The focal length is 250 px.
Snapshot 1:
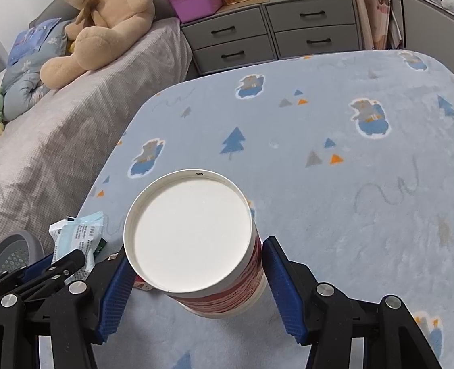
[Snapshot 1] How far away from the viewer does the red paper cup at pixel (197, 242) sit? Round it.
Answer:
Approx. 4 inches
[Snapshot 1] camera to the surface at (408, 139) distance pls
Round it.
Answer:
Approx. 10 inches
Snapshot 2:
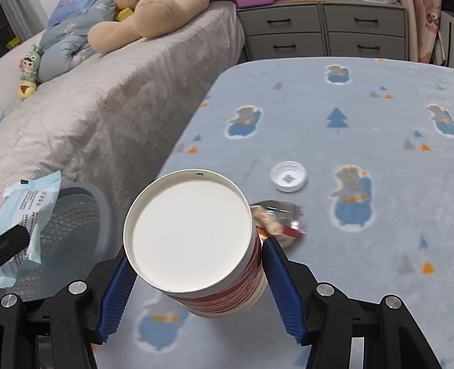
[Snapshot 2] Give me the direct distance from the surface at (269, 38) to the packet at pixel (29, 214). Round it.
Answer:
Approx. 54 inches
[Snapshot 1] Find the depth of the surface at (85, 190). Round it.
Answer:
Approx. 25 inches
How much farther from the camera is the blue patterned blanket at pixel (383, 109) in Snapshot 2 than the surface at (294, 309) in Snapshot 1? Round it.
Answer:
10 inches
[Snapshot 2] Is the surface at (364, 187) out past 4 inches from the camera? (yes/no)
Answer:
Yes
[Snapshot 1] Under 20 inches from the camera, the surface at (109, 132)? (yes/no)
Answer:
No
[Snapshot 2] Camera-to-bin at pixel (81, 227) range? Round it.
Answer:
Approx. 16 inches
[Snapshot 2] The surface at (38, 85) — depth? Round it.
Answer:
Approx. 50 inches
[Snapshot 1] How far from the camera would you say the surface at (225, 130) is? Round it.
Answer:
Approx. 14 inches
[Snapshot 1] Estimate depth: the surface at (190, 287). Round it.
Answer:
Approx. 3 inches
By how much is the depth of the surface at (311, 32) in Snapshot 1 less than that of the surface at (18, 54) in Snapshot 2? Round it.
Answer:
7 inches
